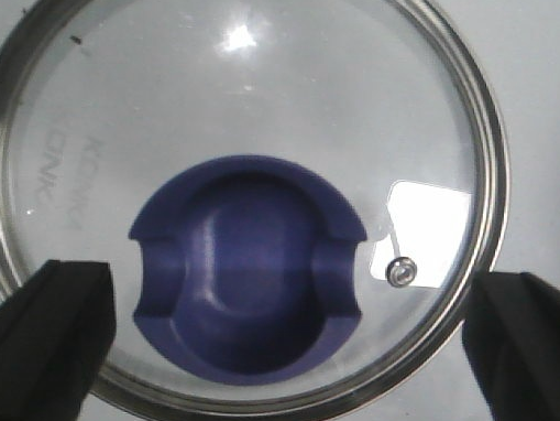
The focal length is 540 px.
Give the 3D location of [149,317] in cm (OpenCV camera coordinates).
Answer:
(-3.2, 2.6, 13.4)

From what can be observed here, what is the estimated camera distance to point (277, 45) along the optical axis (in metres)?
0.170

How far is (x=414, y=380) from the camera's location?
21.4 centimetres

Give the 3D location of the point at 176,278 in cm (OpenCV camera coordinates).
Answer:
(-2.6, 1.7, 13.5)

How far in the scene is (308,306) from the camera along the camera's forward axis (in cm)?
14.2

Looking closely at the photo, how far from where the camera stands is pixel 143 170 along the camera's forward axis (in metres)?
0.182

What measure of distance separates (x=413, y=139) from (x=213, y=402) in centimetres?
12.2

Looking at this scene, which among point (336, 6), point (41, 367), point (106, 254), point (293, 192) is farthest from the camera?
point (106, 254)

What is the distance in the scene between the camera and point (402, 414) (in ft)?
0.718

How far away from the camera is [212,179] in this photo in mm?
123

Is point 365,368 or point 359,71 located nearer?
point 359,71

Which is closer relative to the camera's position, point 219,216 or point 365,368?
point 219,216

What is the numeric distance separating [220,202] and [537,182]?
0.399 ft

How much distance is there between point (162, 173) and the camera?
0.183 metres

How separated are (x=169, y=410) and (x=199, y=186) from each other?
0.373 ft

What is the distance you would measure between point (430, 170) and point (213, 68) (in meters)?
0.081

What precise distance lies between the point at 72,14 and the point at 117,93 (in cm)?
2.6

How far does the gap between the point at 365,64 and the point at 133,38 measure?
0.074 meters

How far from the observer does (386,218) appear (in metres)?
0.192

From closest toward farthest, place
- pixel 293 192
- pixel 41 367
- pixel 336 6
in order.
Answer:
1. pixel 41 367
2. pixel 293 192
3. pixel 336 6

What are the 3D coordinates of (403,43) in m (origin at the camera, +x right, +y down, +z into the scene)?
(0.040, -0.054, 0.172)

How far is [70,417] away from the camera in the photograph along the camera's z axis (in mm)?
85

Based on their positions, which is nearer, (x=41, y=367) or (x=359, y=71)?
(x=41, y=367)
